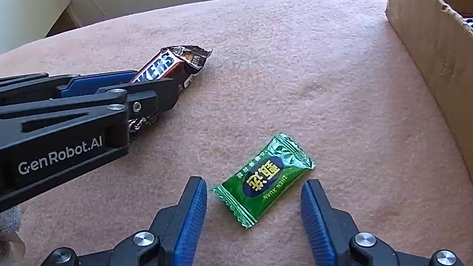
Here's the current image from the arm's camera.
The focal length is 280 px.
gripper aperture needed for the green packet? Tell me briefly.
=> Close to 2.1 cm.
Guess how far the cardboard box seen at (431,5) is from the lens. Tell me briefly.
=> Close to 11.0 cm.
What's the distance to the green packet from the camera position? Answer in a sentence.
=> It's roughly 12.5 cm from the lens.
what is distance between the green packet seen at (263,179) and the cardboard box seen at (431,5)
Tell me briefly.
=> About 11.8 cm, straight-line.
wondering how long the green packet is
Tell me briefly.
=> Roughly 4.4 cm.
